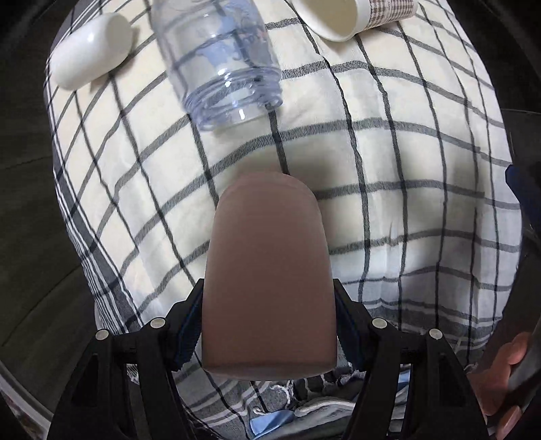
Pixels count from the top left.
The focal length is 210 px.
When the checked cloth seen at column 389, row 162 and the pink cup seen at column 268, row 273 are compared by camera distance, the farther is the checked cloth.
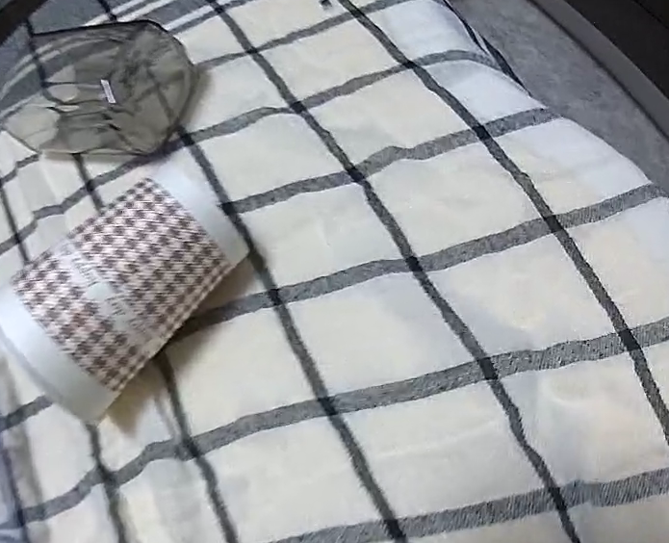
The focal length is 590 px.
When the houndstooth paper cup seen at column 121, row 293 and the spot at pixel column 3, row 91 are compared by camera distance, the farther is the spot at pixel column 3, row 91.
